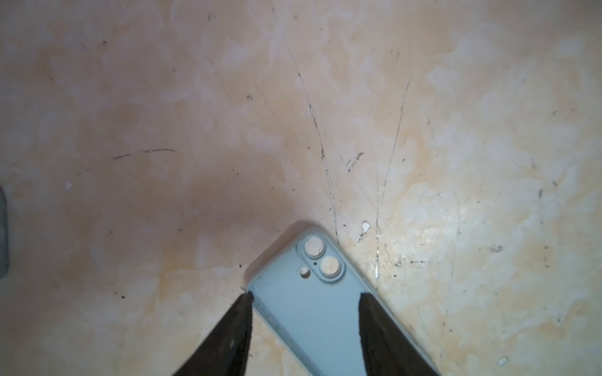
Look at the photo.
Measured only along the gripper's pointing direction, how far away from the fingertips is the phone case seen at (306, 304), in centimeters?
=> Estimated 4.3 centimeters.
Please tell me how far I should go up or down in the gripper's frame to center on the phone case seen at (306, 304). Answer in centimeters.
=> You'd move 5.8 centimeters down.
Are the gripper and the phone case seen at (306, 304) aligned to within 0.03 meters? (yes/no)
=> no
